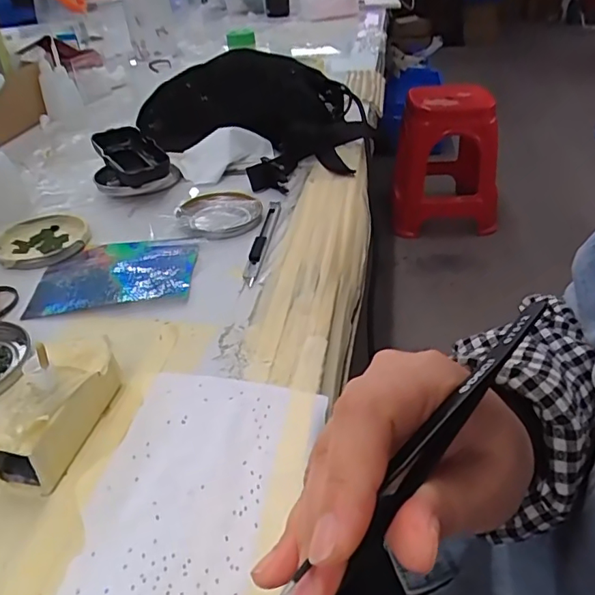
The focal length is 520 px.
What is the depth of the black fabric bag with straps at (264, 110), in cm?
63.2
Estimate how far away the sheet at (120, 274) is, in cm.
42.2
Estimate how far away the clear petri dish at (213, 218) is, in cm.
48.8
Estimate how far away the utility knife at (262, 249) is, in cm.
45.1
